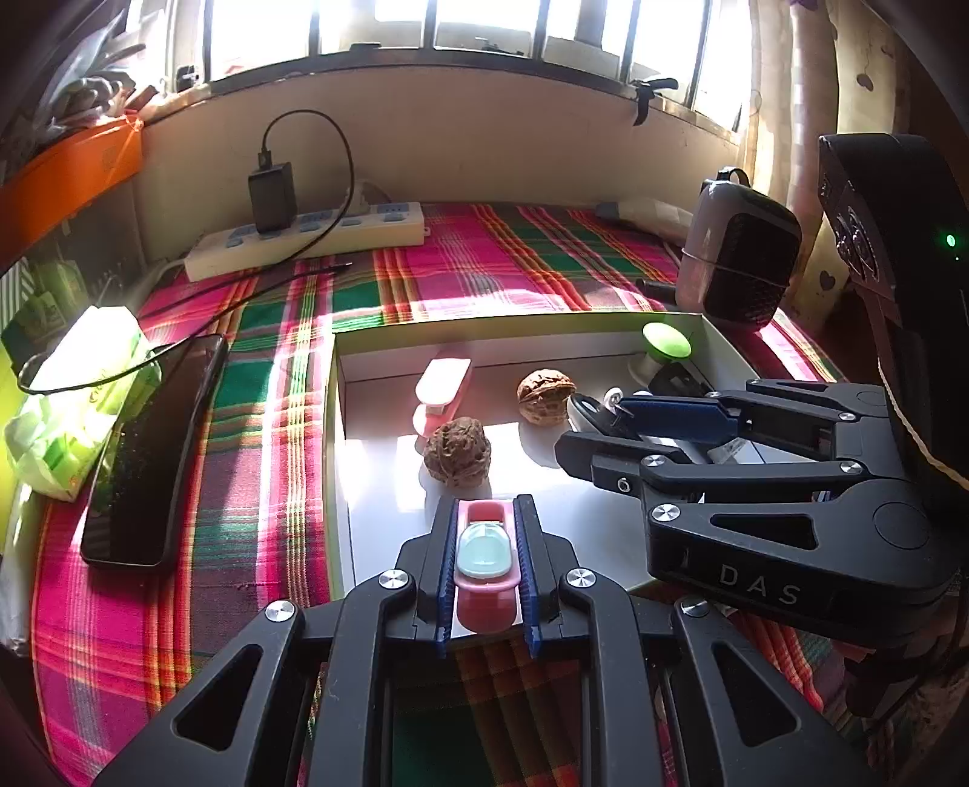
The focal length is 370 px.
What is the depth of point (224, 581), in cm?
11.7
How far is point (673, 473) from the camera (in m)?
0.095
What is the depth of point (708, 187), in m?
0.218
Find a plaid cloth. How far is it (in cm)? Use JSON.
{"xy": [257, 503], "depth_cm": 14.5}
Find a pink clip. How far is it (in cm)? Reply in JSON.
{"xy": [442, 384], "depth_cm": 17.0}
